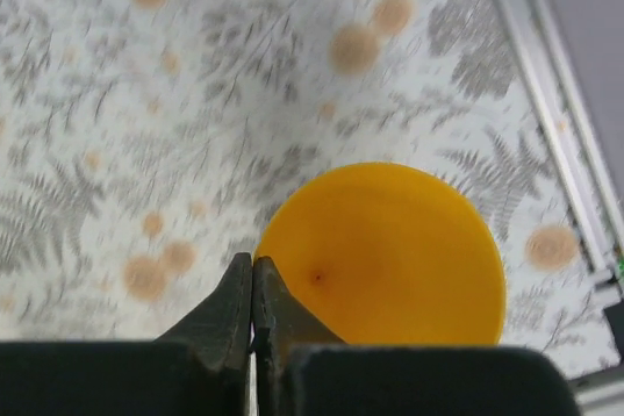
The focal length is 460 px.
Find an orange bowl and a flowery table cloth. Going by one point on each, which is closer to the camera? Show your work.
Orange bowl: at (382, 250), depth: about 16.6 cm
Flowery table cloth: at (160, 77), depth: about 40.1 cm
Compare the depths: 16.6 < 40.1
Closer to the camera: orange bowl
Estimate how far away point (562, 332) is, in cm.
40.2
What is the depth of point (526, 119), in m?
0.372
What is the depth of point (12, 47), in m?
0.412
